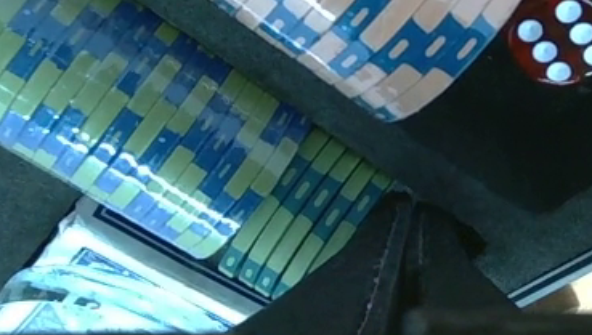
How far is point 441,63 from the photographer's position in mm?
86

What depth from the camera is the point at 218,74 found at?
0.12 meters

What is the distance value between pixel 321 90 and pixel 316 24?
0.03 metres

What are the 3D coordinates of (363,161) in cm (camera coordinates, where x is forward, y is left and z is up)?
(12.7, -1.3, 0.1)

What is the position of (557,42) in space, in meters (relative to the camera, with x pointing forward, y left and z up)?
(0.103, -0.041, 0.020)

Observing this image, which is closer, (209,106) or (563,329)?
(563,329)

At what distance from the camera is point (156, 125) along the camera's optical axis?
0.375 ft

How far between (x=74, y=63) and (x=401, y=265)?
0.190ft

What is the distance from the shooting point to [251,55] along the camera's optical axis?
114mm

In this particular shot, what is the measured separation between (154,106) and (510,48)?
0.187ft

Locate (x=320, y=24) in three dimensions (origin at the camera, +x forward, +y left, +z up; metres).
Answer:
(0.087, -0.003, 0.018)

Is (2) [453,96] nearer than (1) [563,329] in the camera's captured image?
No

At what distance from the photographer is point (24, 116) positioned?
0.12 m

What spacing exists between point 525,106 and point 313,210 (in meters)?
0.04

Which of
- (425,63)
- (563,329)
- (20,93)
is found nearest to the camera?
(563,329)

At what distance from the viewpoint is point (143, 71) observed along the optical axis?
11.3 centimetres

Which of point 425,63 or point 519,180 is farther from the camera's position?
point 519,180

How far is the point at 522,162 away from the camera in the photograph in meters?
0.12

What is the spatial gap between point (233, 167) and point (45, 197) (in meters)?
0.06

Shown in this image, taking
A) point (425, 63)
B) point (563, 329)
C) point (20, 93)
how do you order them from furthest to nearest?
point (20, 93)
point (425, 63)
point (563, 329)

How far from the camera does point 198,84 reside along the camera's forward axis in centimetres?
11.5

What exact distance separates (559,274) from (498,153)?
0.03m

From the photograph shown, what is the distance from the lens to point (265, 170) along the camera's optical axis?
0.12 metres
